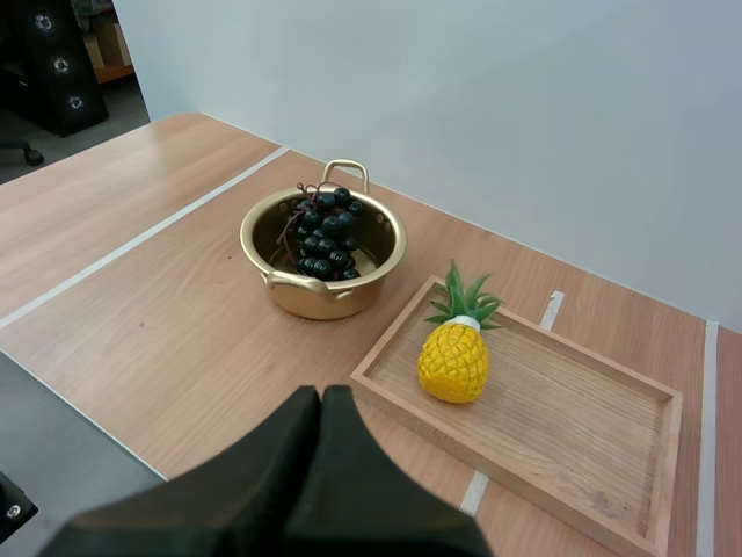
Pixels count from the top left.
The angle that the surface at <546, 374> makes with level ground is 1 degree.
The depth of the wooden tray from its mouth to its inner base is 0.6 inches.
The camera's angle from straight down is 46 degrees.
